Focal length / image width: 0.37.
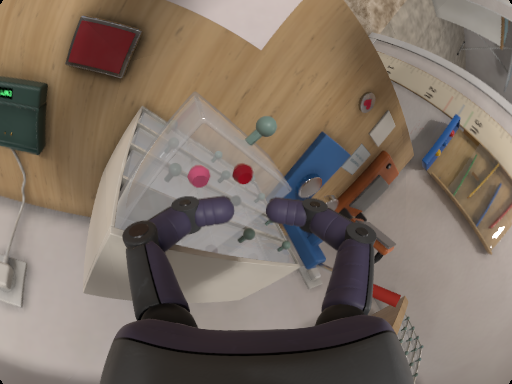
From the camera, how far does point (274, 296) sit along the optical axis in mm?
449

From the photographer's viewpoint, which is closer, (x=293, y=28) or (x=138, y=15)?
(x=138, y=15)

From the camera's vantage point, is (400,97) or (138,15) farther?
(400,97)

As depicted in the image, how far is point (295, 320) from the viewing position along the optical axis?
419 mm

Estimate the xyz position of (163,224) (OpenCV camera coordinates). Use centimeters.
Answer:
(-4.7, 1.7, 8.9)

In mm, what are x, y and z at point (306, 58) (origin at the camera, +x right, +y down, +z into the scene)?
(78, -207, 240)

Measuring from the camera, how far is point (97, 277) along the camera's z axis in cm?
11.2

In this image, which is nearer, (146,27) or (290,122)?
(146,27)

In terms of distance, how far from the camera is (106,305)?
0.214 m

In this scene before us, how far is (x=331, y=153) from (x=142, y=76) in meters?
0.387

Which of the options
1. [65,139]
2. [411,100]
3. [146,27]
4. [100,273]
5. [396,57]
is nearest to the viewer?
[100,273]

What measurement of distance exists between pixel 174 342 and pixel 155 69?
0.265 metres

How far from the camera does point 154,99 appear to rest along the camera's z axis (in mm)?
212

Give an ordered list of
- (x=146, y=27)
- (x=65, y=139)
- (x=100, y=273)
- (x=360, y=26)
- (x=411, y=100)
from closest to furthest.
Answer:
1. (x=100, y=273)
2. (x=146, y=27)
3. (x=65, y=139)
4. (x=360, y=26)
5. (x=411, y=100)

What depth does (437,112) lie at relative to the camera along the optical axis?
0.574 metres

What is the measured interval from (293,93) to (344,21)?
0.537 feet

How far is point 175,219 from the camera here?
0.095 meters

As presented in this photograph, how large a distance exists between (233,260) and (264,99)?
236 mm

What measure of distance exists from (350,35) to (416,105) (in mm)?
818

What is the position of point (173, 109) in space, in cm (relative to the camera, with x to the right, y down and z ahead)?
(-11.6, -11.6, 23.4)

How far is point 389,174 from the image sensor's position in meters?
0.569

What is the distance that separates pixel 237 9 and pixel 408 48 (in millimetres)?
1232

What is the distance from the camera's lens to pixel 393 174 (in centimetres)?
58.6
